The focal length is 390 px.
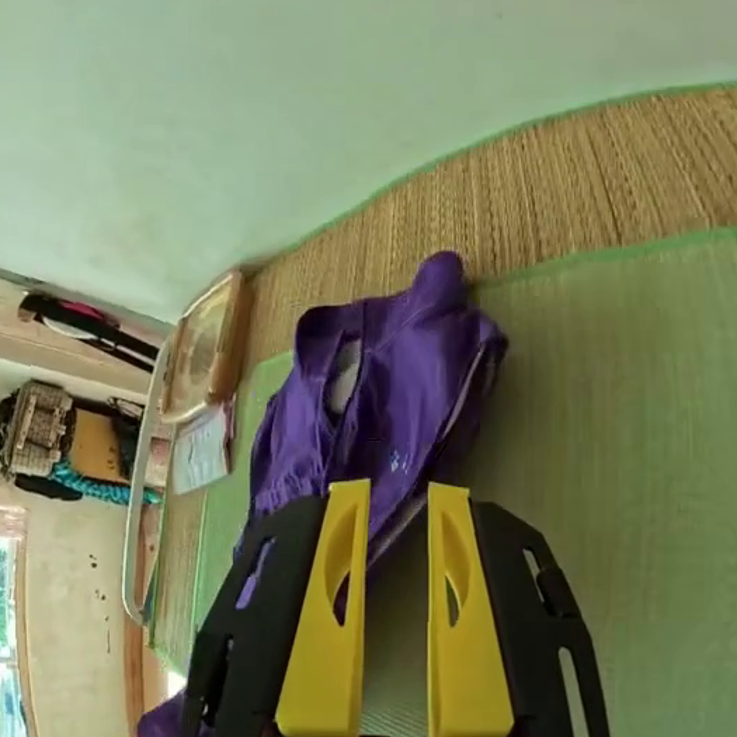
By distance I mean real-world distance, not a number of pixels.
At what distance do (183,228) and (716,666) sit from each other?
111.4 cm

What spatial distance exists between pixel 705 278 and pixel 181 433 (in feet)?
3.678

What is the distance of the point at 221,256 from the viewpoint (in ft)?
3.113

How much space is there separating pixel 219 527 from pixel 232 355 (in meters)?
0.374

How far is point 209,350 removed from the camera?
930 millimetres

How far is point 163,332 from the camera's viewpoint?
4.216 feet

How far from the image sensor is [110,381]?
1971 mm

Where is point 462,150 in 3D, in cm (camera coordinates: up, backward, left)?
(36.7, -61.5, -14.3)

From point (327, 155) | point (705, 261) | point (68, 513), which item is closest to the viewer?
point (705, 261)

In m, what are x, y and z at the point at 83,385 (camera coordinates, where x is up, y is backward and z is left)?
(0.021, -1.959, 1.613)

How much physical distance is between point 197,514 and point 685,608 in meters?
0.936

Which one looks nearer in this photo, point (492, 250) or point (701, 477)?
point (701, 477)

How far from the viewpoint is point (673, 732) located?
155 millimetres

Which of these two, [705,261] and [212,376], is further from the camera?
[212,376]

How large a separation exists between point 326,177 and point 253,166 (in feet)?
0.439

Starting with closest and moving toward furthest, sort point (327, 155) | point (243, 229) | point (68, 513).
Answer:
point (327, 155) → point (243, 229) → point (68, 513)

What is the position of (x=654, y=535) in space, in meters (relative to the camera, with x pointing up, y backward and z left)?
(-0.121, -0.251, -0.240)

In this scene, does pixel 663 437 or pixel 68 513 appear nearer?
pixel 663 437

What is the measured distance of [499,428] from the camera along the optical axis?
15.55 inches

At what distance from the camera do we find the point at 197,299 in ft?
3.619

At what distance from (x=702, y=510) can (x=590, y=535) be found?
103 mm

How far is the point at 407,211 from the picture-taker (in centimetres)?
65.0

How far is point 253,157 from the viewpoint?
26.75 inches
